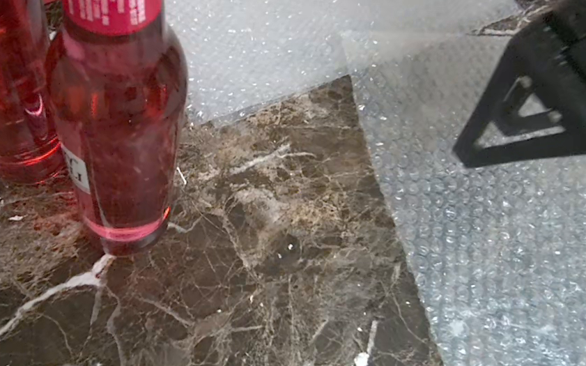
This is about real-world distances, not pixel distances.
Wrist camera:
The vector from point (175, 87) to point (517, 178) has a length of 11 inches.
The distance of point (442, 274) from point (463, 244) is about 1 inch.
In the real scene, point (202, 268) and point (378, 235) are separated by 5 inches, point to point.
From the lens, point (175, 87) is about 6 inches away.
The range from the camera to point (442, 274) is 12 inches.
Of point (463, 244) and point (202, 268), the camera is closer to point (202, 268).
Point (378, 235) is at a depth of 12 inches.
